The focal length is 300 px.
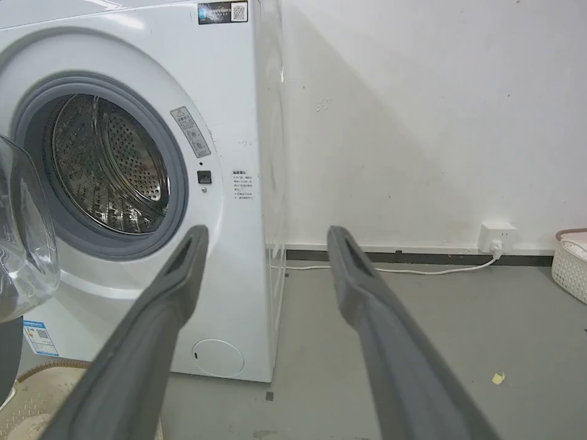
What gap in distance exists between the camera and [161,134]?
449 mm

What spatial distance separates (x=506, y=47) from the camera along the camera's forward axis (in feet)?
2.700

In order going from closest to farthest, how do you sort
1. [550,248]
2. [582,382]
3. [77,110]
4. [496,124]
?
[77,110]
[582,382]
[496,124]
[550,248]

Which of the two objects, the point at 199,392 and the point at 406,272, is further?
the point at 406,272

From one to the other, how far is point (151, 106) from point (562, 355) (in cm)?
102.1

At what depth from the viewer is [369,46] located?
83.8 centimetres

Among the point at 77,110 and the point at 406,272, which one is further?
the point at 406,272

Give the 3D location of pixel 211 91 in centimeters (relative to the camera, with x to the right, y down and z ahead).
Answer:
(-11.5, -18.0, 40.6)

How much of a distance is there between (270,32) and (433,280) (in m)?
0.866

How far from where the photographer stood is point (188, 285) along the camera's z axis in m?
0.083

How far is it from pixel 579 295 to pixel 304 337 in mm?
790

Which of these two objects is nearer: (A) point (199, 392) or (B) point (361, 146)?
(A) point (199, 392)

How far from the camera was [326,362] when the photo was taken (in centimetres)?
72.6

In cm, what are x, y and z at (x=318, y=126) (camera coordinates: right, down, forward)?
(7.6, -28.8, 92.9)

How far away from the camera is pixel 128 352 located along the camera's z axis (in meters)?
0.060

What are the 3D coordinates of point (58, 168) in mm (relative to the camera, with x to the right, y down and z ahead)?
(-487, -107, 564)

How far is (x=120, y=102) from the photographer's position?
1.414 ft

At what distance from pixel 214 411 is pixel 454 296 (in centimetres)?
74.1

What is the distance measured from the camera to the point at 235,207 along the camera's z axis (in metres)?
0.473

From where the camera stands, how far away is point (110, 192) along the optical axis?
28.82 inches

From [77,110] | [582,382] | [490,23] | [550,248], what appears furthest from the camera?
[550,248]

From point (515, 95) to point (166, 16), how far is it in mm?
925

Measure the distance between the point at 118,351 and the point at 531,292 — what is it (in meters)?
1.171
